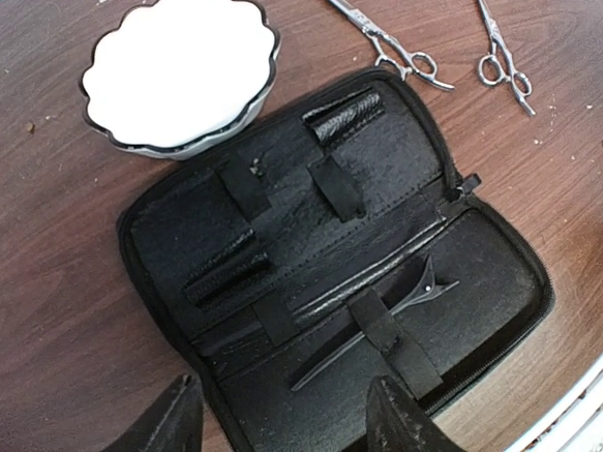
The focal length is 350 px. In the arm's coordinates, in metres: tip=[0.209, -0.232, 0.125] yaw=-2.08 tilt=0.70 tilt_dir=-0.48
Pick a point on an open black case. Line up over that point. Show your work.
Open black case: at (333, 265)
Where the gripper would land: (289, 352)
Offset right in the image: about 0.027 m
Offset up in the image: about 0.053 m
Image right, in the arm's axes = (cos(yaw), sin(yaw)) = (cos(-2.08), sin(-2.08)) = (-0.487, -0.873)
Image up, in the arm's axes = (-sin(yaw), cos(yaw)) = (0.873, -0.487)
Move = offset right * image right + offset up * image up = 0.027 * (-0.487, -0.873) + 0.053 * (0.873, -0.487) = (0.033, -0.049) m
Target = tip + move = (0.209, -0.232) + (0.033, -0.049) = (0.242, -0.281) m
Distance to move = sqrt(0.033^2 + (-0.049)^2) = 0.059 m
Lined up before moving (within 0.02 m)? 0.059 >= 0.02, so no
